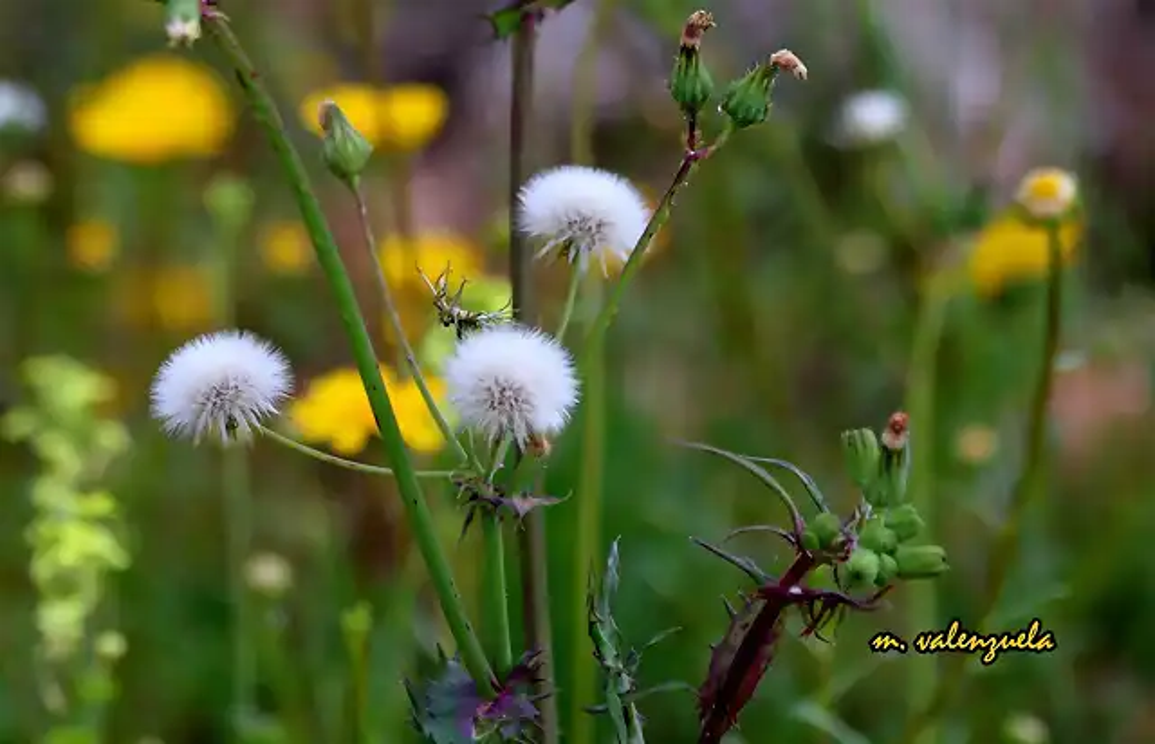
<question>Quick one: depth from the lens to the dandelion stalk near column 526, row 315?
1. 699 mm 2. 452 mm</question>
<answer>2.</answer>
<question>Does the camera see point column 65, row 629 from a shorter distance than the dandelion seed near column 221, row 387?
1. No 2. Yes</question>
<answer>1.</answer>
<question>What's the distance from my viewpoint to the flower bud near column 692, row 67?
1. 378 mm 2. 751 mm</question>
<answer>1.</answer>
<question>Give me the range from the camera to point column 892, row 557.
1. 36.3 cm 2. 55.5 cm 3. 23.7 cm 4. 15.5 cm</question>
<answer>1.</answer>
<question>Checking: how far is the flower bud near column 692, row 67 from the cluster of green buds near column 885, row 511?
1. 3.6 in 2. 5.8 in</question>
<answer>1.</answer>
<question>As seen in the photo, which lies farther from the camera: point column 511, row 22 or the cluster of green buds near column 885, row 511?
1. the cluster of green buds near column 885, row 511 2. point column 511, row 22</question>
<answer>2.</answer>
